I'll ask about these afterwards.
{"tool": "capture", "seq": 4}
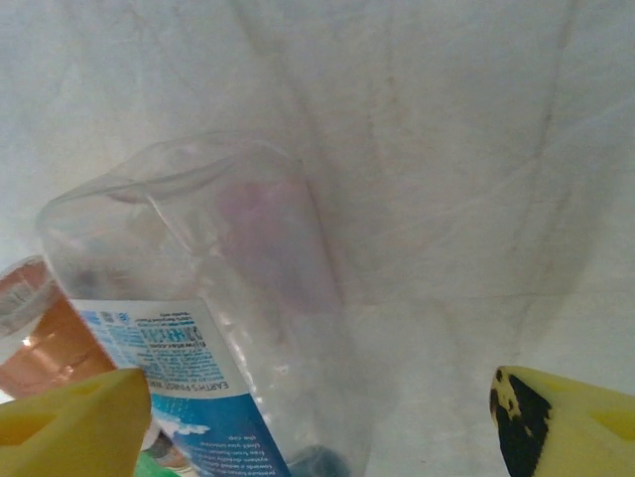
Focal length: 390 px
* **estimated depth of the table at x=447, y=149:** 87 millimetres
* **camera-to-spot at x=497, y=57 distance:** 73 millimetres
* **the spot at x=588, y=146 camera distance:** 74 millimetres
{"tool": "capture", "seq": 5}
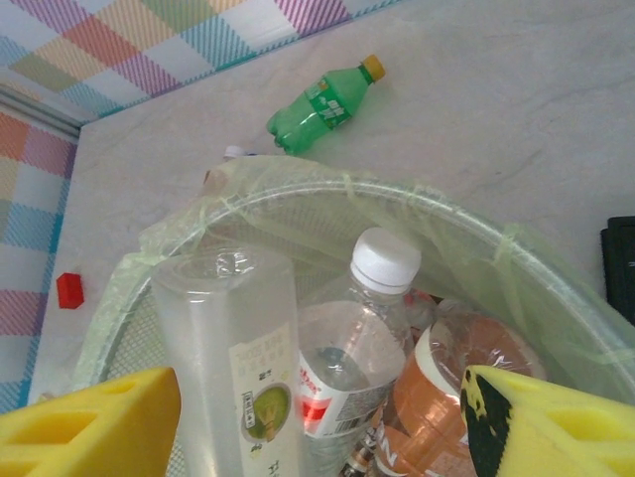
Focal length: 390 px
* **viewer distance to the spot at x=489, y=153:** 416 millimetres
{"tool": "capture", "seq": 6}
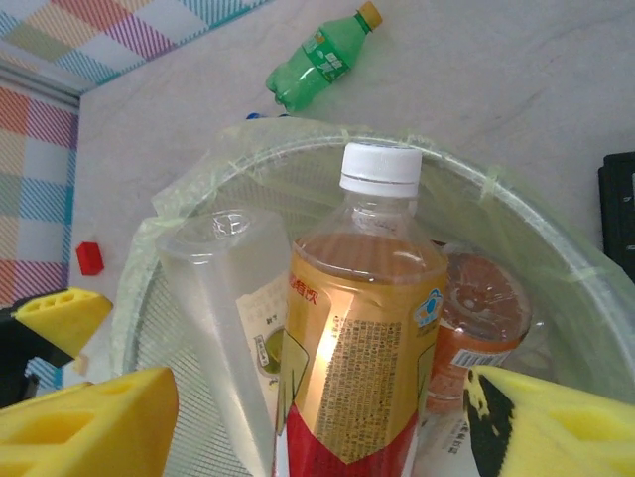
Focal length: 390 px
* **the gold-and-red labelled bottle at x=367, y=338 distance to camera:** 141 millimetres
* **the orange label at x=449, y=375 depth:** 190 millimetres
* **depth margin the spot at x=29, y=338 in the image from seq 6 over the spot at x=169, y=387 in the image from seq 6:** 206 millimetres
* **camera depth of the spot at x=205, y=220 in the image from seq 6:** 205 millimetres
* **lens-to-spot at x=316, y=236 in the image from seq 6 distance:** 159 millimetres
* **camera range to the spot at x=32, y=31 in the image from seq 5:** 625 millimetres
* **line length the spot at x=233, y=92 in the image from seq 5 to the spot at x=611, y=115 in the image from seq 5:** 511 millimetres
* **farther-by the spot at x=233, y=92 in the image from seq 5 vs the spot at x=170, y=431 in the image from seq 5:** 551 millimetres
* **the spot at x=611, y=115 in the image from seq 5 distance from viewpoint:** 369 millimetres
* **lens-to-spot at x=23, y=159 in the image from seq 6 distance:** 804 millimetres
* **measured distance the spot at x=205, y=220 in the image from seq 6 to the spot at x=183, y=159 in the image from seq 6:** 497 millimetres
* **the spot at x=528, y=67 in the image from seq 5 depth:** 417 millimetres
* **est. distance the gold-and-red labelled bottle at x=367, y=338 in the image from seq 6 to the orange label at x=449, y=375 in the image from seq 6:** 75 millimetres
